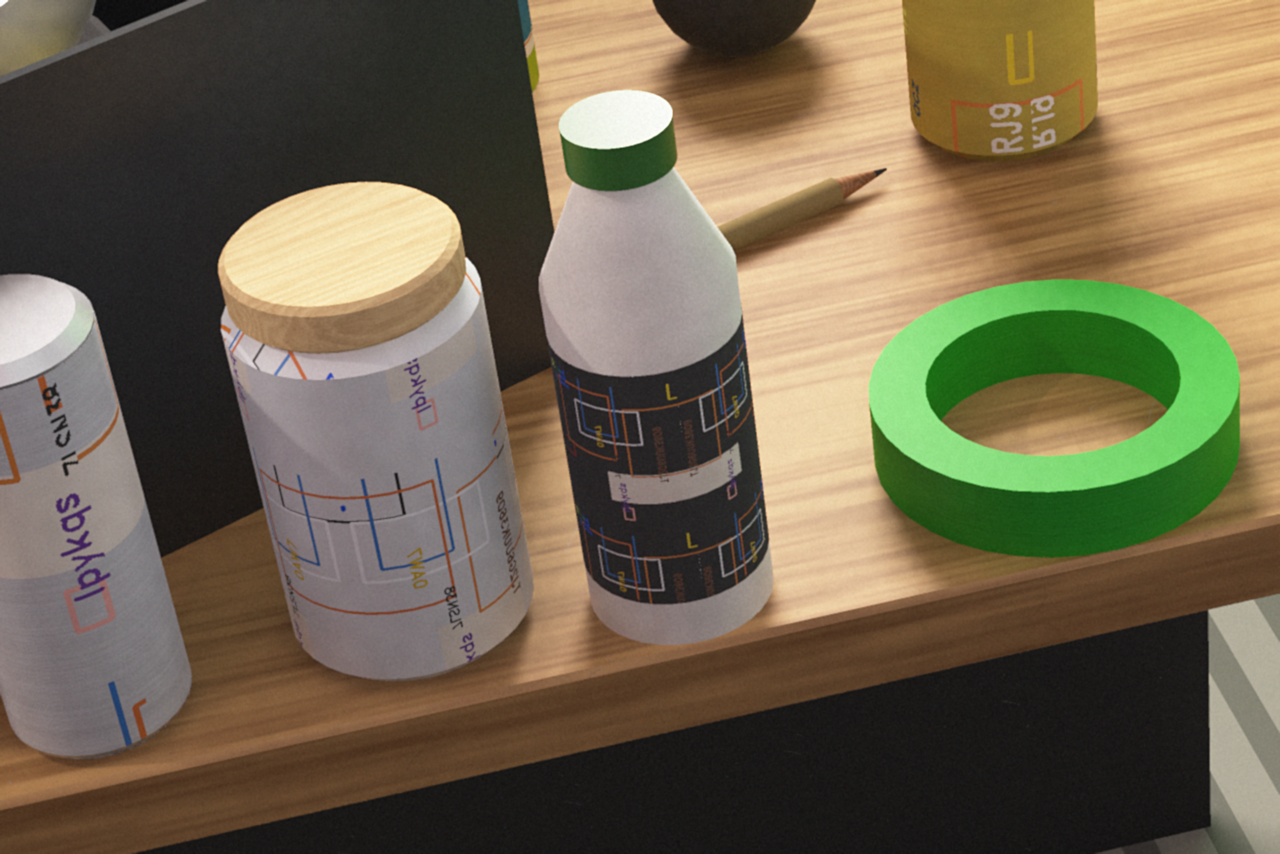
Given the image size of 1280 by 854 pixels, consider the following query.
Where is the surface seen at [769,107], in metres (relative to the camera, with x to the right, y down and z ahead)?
(0.048, -0.117, 1.094)

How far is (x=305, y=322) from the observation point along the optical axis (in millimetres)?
777

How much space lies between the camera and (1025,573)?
85.8 cm

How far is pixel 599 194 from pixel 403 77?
0.13 meters

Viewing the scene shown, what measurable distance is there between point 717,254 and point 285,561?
15.3cm

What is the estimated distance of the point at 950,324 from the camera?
3.026 ft

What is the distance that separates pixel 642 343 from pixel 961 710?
109.6 cm

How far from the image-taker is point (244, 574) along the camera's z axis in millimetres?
901

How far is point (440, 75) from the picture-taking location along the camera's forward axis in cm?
89.6

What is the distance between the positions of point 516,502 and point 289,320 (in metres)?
0.10

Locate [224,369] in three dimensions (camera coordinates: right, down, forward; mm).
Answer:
(-125, -17, 896)

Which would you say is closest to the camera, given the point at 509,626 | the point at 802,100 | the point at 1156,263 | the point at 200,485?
the point at 509,626

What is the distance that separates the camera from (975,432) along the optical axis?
3.004 feet

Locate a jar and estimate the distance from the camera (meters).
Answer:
[376,429], 0.793 meters

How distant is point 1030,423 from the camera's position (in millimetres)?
916

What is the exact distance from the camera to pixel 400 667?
840 millimetres

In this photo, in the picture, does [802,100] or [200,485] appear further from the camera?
[802,100]

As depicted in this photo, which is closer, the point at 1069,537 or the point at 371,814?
the point at 1069,537
